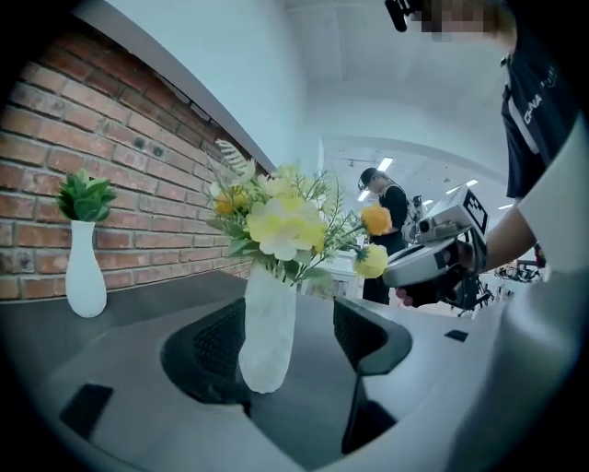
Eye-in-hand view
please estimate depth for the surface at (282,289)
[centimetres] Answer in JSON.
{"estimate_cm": 15.1}
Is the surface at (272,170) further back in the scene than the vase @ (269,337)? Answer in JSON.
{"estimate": true}
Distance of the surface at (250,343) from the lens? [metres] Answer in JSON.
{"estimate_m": 0.138}
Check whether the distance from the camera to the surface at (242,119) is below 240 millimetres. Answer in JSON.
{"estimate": false}
